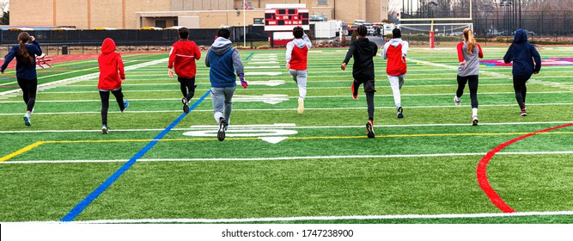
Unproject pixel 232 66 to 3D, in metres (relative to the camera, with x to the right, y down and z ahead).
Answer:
(-0.80, -0.79, 11.12)

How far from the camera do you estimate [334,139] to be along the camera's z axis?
1127 centimetres

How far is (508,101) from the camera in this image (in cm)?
1619

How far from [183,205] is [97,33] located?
65.1 metres

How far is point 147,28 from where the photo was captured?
7775cm

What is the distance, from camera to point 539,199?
6.98 meters

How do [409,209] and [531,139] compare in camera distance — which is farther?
[531,139]

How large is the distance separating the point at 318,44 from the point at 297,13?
492 cm

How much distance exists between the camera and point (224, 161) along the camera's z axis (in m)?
9.45

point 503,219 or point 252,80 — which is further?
point 252,80

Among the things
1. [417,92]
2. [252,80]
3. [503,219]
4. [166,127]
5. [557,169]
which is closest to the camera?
[503,219]

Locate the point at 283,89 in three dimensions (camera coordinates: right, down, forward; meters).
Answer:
(-0.07, -0.85, 20.39)

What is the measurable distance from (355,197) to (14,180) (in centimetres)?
388

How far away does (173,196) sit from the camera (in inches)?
291

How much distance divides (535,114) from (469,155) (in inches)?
193

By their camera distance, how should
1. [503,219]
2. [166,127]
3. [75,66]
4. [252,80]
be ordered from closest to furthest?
[503,219] < [166,127] < [252,80] < [75,66]

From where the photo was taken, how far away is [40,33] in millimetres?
69875

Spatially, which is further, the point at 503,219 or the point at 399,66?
the point at 399,66

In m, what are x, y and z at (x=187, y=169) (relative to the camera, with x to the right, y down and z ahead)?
(-1.16, 0.58, 8.87)

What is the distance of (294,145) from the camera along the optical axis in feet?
34.9

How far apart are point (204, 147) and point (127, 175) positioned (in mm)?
2170

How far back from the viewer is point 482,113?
14.3m

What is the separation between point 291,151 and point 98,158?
2.54 m
